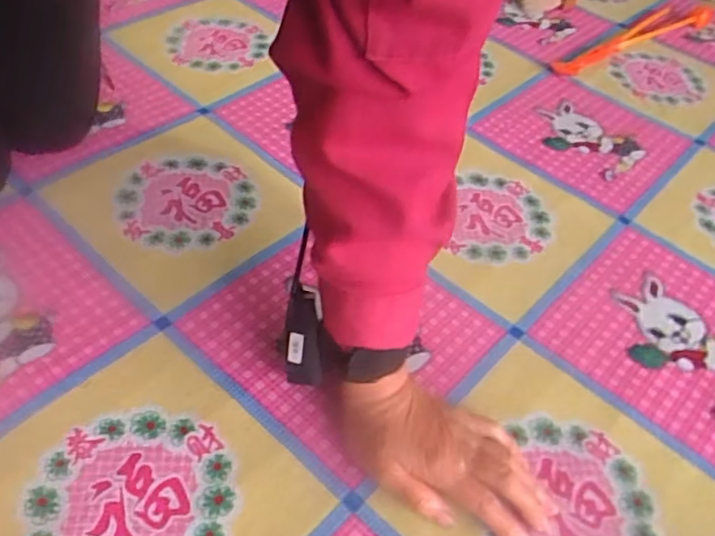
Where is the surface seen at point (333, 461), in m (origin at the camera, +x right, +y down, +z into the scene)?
(-0.018, 0.143, 0.471)

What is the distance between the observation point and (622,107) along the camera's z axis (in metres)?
0.844

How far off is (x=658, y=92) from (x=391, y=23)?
2.290 ft

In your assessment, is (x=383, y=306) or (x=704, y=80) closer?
(x=383, y=306)

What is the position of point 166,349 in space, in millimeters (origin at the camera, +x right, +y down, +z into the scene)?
(-156, 67, 516)

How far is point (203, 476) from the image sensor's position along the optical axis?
1.479ft

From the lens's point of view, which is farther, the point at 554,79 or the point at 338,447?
the point at 554,79

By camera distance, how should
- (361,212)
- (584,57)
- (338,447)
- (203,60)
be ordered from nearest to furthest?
(361,212) < (338,447) < (203,60) < (584,57)

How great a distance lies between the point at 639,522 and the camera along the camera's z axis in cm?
46.2

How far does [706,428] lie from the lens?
1.713ft

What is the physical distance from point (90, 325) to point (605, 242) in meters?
0.498

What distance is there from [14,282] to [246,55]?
419 millimetres

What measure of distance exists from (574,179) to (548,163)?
0.117ft

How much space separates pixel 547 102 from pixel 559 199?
0.600 ft

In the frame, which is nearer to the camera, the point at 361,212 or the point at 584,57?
the point at 361,212

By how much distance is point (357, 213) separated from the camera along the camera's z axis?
1.237 feet

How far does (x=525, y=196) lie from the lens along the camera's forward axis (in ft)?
2.268

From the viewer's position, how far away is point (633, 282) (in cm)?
62.7

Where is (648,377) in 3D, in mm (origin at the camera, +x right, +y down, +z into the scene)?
(245, 92, 549)

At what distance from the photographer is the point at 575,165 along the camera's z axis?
0.743 metres

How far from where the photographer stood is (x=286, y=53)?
0.350 m

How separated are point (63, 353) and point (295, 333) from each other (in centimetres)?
19.0

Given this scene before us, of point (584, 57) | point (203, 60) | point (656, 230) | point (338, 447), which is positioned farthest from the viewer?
point (584, 57)
